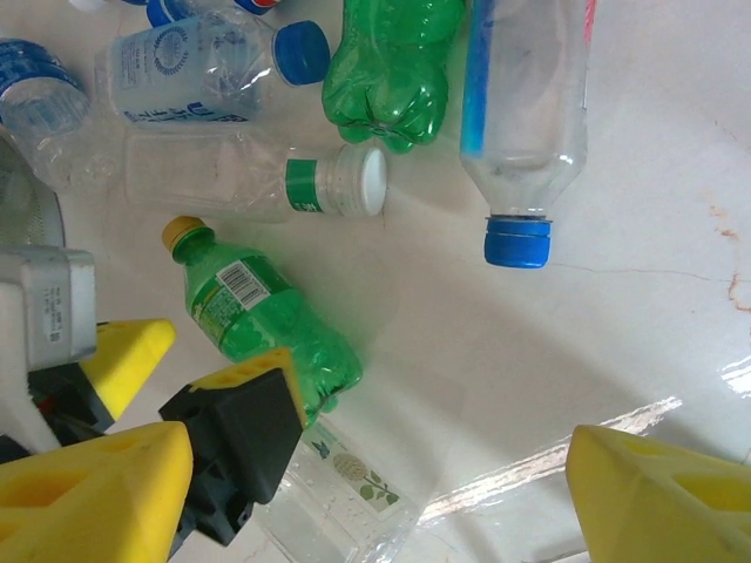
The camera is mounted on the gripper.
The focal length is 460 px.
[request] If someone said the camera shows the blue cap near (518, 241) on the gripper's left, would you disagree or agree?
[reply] Disagree.
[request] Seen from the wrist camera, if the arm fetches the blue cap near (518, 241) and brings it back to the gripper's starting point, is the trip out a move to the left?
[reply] No.
